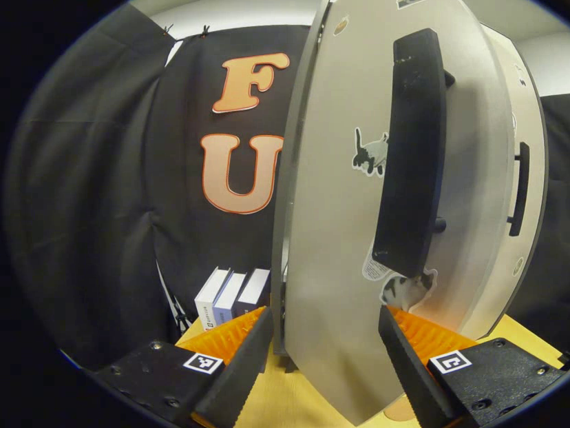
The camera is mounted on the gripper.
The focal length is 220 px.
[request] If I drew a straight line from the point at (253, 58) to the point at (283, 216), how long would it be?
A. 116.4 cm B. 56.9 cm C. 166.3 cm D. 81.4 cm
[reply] D.
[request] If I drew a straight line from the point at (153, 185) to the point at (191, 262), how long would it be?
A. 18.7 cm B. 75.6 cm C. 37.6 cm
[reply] C.
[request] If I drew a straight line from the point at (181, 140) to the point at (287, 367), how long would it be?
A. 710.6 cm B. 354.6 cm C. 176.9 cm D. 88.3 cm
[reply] D.
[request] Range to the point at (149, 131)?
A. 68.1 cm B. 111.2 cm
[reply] A.
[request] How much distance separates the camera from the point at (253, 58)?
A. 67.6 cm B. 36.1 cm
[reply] A.
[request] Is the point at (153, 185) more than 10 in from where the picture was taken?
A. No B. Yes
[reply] B.
